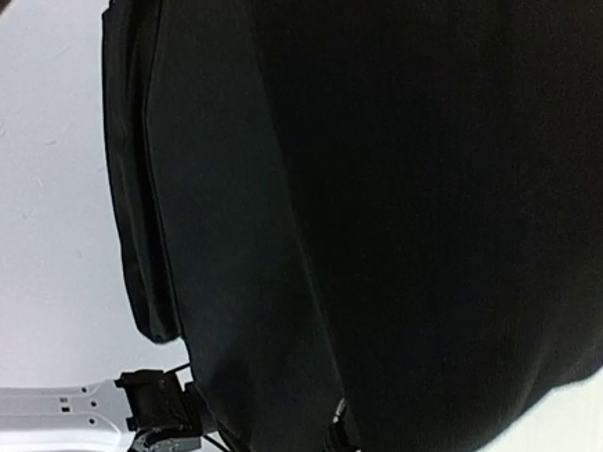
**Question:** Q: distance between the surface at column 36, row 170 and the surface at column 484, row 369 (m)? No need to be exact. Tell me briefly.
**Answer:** Around 0.63 m.

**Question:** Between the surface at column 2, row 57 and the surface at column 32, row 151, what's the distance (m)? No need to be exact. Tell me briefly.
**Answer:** Estimated: 0.14 m.

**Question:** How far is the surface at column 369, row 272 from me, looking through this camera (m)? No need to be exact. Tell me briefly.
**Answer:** It's 0.10 m away.

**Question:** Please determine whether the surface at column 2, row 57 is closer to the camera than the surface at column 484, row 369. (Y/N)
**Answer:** N

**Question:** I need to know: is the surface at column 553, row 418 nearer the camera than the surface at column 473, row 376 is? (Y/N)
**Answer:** N

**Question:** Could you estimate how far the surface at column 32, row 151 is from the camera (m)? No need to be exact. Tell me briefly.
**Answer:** Depth: 0.57 m.

